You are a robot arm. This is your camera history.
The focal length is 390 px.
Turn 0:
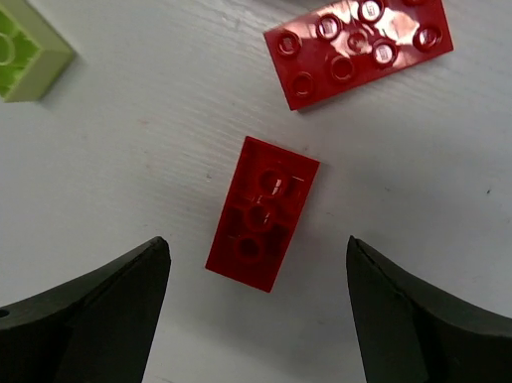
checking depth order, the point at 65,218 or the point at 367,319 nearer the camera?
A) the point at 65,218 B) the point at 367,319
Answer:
B) the point at 367,319
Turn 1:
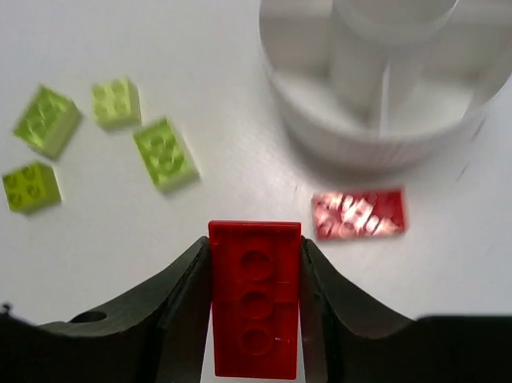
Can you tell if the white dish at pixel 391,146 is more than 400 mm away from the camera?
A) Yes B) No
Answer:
B) No
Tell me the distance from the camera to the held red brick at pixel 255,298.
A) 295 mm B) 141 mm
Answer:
B) 141 mm
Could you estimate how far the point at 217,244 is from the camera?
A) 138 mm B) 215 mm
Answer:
A) 138 mm
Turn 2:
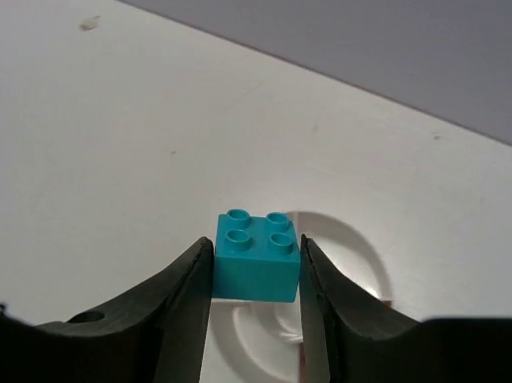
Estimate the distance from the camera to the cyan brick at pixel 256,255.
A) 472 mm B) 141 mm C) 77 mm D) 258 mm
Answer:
B) 141 mm
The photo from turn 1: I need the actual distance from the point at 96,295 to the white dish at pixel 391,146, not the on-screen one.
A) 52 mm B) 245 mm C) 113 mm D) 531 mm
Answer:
B) 245 mm
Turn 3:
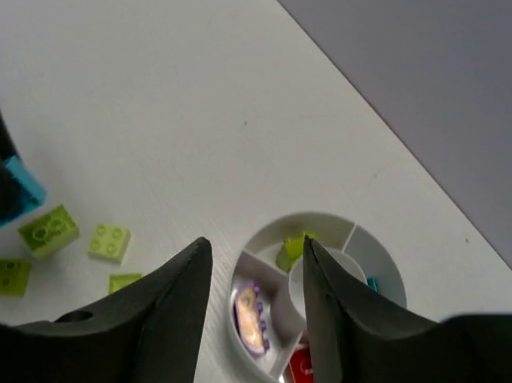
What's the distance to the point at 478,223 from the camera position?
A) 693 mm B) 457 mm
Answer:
B) 457 mm
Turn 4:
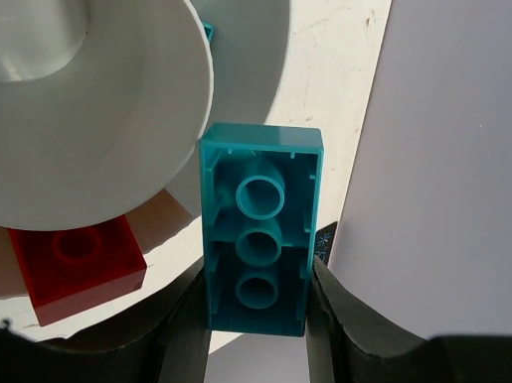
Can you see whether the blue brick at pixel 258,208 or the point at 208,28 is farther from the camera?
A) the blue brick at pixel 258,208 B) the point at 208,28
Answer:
B) the point at 208,28
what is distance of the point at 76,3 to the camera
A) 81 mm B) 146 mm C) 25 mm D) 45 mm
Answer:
B) 146 mm
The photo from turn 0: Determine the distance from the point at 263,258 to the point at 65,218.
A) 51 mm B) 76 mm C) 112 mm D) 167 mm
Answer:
C) 112 mm
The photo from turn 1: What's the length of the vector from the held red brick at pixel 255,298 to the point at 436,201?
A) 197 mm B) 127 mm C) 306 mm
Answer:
A) 197 mm
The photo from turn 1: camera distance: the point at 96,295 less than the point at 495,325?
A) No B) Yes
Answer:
A) No
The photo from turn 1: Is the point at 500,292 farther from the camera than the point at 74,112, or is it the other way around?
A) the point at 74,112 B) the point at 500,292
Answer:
A) the point at 74,112
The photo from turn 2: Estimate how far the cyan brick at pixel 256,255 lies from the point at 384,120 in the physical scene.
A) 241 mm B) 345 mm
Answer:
B) 345 mm
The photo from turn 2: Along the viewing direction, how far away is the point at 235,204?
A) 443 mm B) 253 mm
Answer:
A) 443 mm
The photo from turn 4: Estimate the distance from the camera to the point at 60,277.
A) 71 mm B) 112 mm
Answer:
B) 112 mm
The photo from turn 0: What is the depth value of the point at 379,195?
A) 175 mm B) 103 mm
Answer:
A) 175 mm
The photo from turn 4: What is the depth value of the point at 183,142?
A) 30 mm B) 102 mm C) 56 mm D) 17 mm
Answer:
B) 102 mm
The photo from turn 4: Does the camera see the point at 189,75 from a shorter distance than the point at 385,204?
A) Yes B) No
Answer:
A) Yes
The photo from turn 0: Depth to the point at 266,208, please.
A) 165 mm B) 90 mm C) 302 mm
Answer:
A) 165 mm
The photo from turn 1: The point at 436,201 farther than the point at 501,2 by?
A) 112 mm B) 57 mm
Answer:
B) 57 mm
